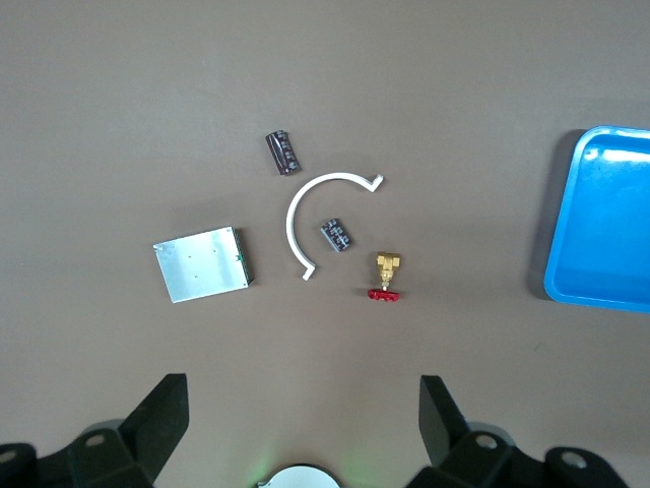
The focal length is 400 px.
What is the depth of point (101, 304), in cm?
67.5
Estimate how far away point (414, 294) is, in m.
0.644
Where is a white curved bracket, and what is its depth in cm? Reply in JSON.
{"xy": [350, 177], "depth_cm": 59.1}
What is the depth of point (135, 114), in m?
0.608
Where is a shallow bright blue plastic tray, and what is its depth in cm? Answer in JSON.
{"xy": [599, 259], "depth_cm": 61.2}
